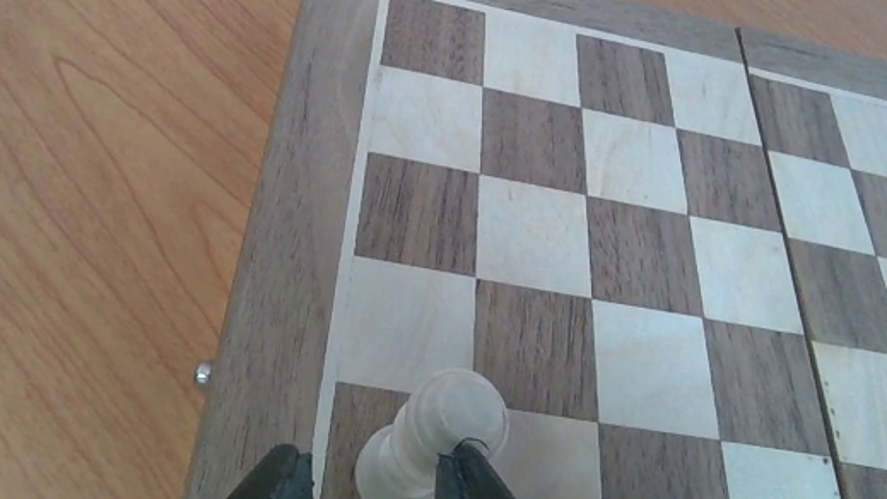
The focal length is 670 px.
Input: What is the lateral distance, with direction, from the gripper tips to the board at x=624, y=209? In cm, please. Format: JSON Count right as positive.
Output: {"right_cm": 6.5}
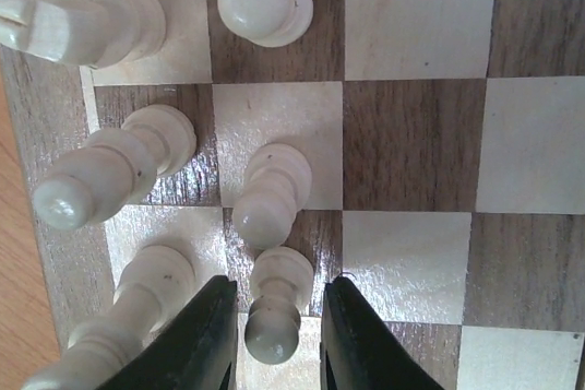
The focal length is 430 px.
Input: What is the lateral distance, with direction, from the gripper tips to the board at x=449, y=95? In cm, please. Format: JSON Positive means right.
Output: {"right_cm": 3.5}
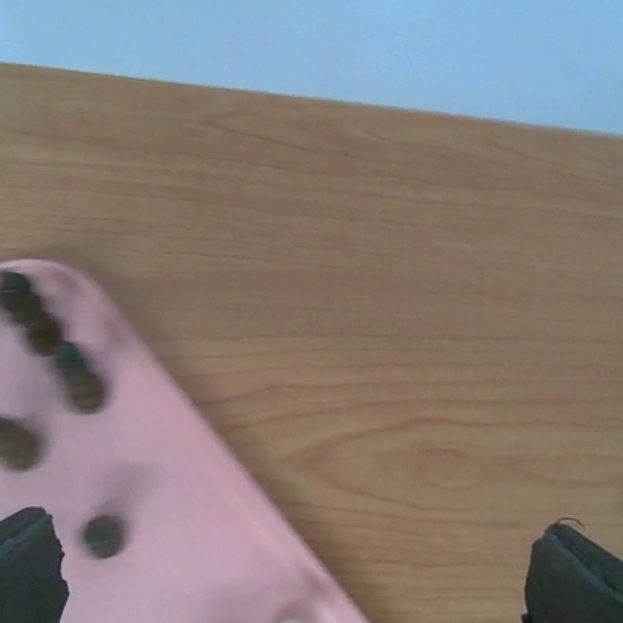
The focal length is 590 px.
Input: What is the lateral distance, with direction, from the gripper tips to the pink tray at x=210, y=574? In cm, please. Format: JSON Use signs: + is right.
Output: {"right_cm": -3.4}
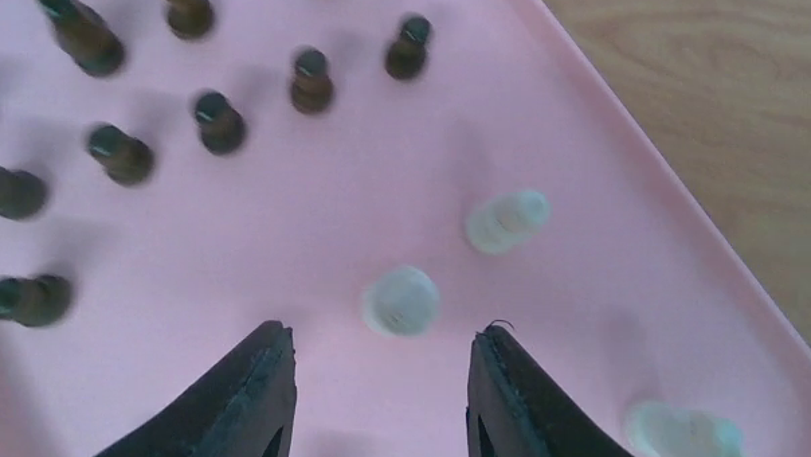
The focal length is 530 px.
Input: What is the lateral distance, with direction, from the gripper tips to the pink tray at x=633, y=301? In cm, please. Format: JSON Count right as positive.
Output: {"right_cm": 8.4}
